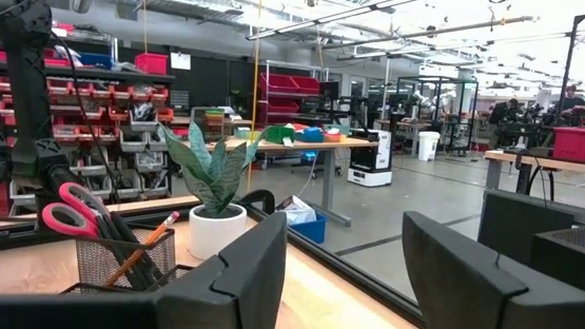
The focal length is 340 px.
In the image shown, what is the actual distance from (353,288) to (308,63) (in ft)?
18.194

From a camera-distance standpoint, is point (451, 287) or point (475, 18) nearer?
point (451, 287)

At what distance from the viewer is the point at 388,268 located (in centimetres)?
236.0

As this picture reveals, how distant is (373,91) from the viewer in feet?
18.420

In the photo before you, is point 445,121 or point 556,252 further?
point 445,121

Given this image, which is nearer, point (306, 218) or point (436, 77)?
point (306, 218)

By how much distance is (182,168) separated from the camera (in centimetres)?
55.1

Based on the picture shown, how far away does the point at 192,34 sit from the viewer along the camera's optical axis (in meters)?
5.105

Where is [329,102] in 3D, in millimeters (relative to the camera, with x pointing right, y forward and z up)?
(519, 4751, 860)

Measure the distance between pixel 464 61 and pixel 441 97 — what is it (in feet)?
2.240

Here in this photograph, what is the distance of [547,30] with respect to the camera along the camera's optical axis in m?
5.020

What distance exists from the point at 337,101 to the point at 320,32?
1.539 metres

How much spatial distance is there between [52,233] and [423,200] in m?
3.927

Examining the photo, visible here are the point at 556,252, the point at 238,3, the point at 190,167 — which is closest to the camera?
the point at 190,167

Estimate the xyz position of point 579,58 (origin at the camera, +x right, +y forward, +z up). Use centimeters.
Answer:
(377.5, 426.2, 139.7)

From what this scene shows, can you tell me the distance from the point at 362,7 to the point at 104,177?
446.7 cm

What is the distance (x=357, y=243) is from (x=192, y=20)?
4.134m

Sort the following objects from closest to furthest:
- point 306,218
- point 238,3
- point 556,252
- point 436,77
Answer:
point 556,252
point 306,218
point 238,3
point 436,77

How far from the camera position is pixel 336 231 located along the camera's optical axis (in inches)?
118.06

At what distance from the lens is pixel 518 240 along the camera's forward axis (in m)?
2.028

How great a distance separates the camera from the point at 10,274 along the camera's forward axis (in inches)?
20.17

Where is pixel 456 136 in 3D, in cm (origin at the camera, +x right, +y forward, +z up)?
(290.5, 586.5, 49.4)

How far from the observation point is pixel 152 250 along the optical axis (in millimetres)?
409
